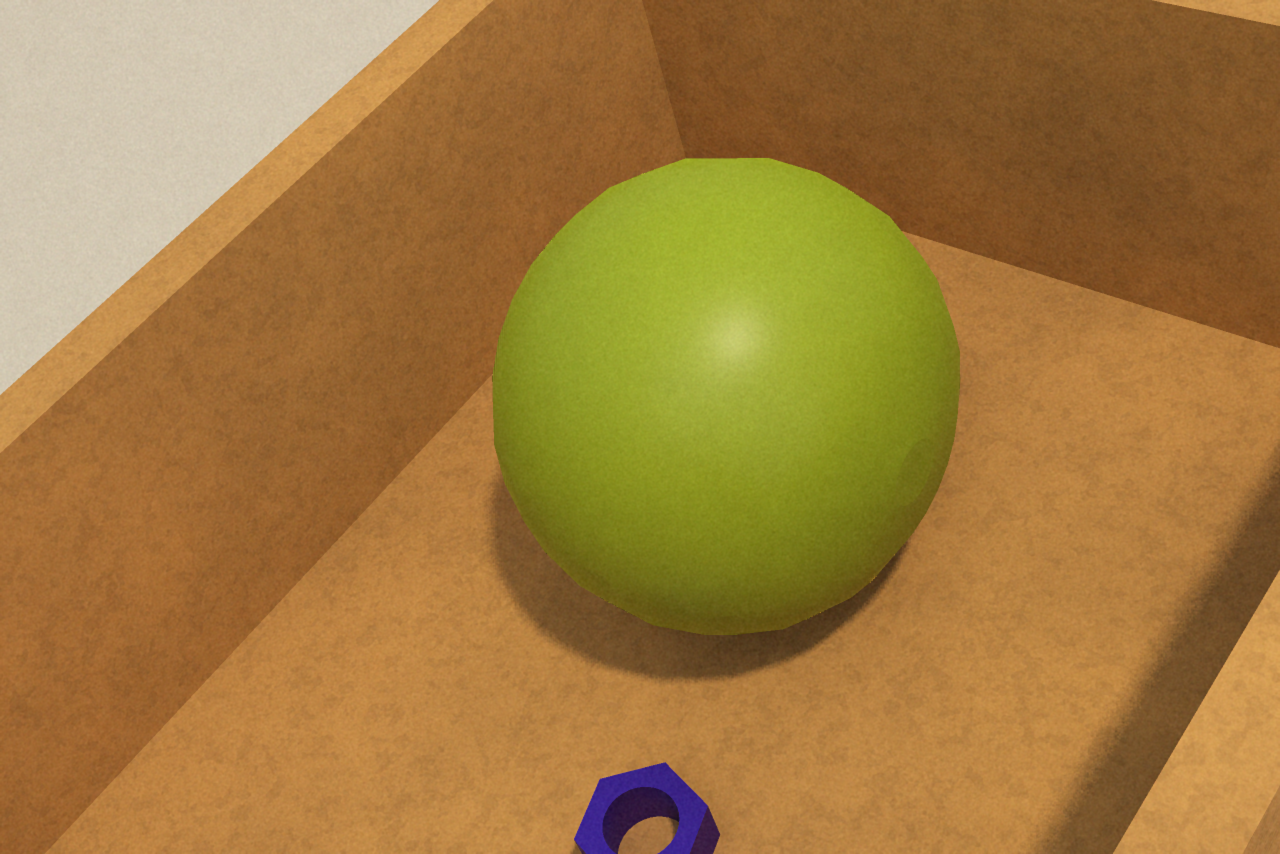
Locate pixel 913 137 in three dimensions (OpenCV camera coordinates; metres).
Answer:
(0.054, -0.058, 0.325)

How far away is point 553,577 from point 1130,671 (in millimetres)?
106

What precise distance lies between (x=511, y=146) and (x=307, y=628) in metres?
0.104

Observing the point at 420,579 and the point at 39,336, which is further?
the point at 39,336

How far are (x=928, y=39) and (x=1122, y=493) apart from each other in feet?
0.297

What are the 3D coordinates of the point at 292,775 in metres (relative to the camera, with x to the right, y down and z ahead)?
(-0.063, 0.063, 0.294)

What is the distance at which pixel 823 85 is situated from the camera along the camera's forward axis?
0.331 m

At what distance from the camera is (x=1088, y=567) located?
283mm

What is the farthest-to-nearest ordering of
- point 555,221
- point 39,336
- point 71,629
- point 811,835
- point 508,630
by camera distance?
point 39,336
point 555,221
point 508,630
point 71,629
point 811,835

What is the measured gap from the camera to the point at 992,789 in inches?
10.26

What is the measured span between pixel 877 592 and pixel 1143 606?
4.5 centimetres

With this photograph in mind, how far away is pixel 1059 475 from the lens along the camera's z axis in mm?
298

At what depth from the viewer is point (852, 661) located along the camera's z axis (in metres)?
0.282

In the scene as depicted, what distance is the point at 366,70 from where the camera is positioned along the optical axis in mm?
307

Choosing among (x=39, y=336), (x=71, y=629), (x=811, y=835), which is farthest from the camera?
(x=39, y=336)

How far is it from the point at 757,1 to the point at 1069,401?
10.0cm

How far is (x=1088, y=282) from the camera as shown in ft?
1.064

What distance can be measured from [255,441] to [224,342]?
0.023 meters

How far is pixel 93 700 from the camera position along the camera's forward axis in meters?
0.293

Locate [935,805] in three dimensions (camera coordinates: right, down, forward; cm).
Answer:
(4.7, 6.0, 26.1)

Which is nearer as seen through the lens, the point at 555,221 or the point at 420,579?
the point at 420,579

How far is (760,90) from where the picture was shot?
0.344m
